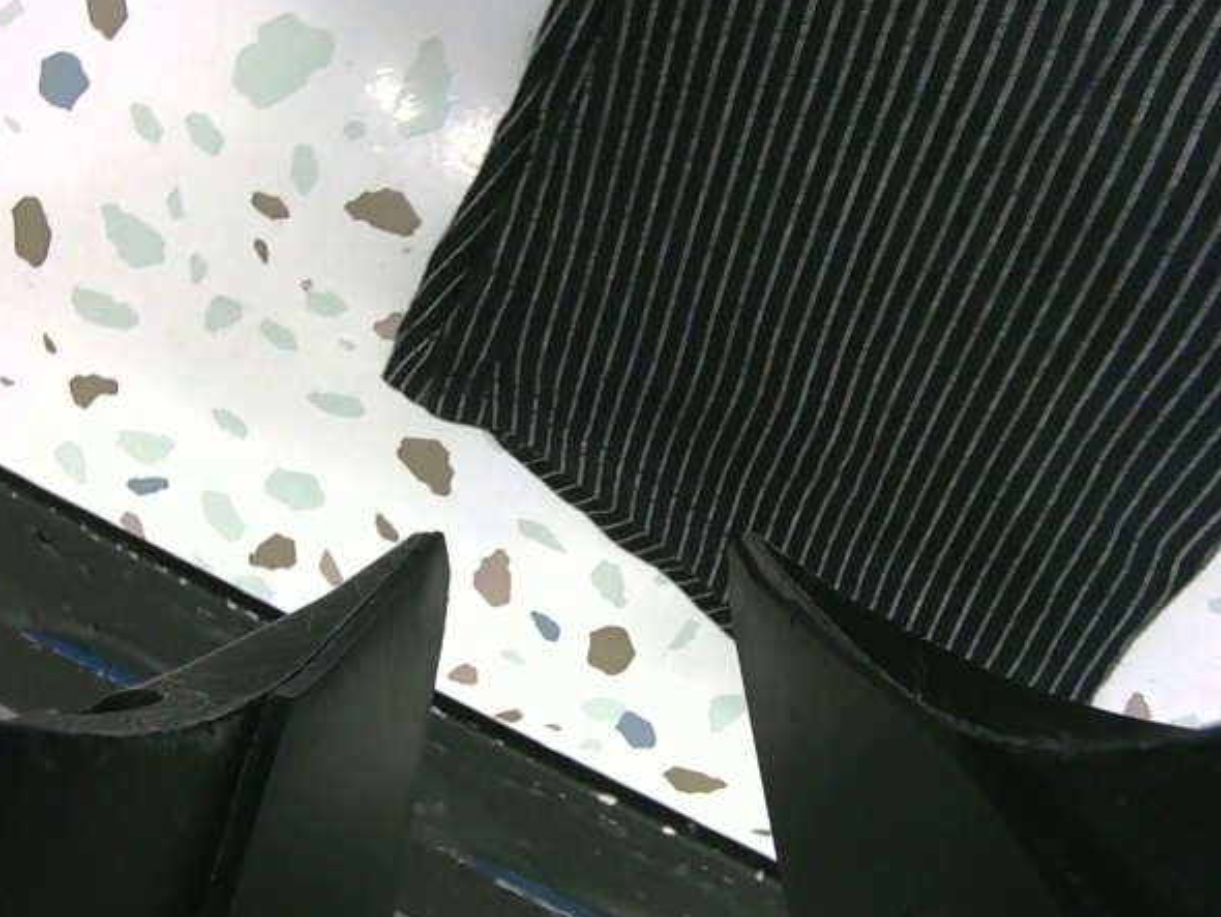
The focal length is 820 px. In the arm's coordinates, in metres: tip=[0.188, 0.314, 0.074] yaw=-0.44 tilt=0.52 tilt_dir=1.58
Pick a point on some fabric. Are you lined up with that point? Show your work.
Fabric: pixel (835, 255)
Going straight down, the gripper lands at: (639, 440)
Offset right in the image ≈ 0.041 m
Offset up in the image ≈ 0.046 m
Image right, in the arm's axes = (cos(yaw), sin(yaw)) = (cos(-0.44), sin(-0.44)) = (0.905, -0.426)
Image up, in the arm's axes = (-sin(yaw), cos(yaw)) = (0.426, 0.905)
Move = offset right × image right + offset up × image up = 0.041 × (0.905, -0.426) + 0.046 × (0.426, 0.905) = (0.057, 0.024) m
Target = tip + move = (0.188, 0.314) + (0.057, 0.024) = (0.245, 0.338) m
Length of the move = √(0.057² + 0.024²) = 0.062 m
Lined up (within 0.02 m)? 0.062 ≥ 0.02, so no
